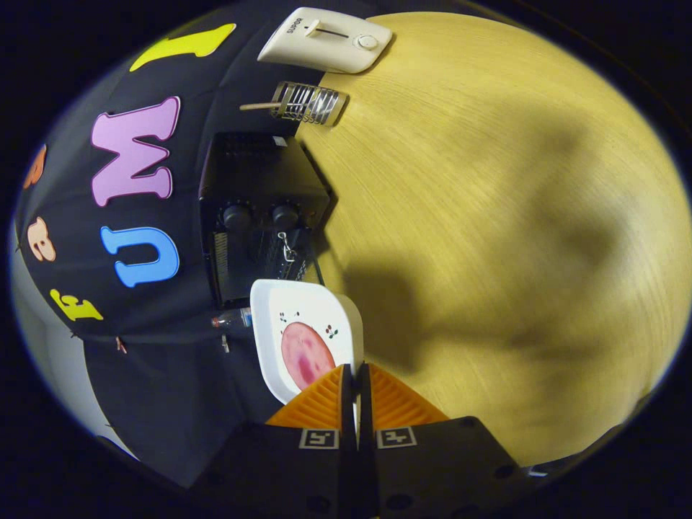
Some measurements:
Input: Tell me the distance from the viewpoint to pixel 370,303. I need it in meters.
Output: Roughly 0.318m from the viewpoint.
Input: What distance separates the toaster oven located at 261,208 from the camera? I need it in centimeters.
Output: That's 27.8cm.
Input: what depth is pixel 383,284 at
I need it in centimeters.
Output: I'd estimate 28.7cm.
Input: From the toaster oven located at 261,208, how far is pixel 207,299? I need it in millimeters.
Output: Estimated: 891mm.
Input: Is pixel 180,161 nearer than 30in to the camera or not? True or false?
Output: true
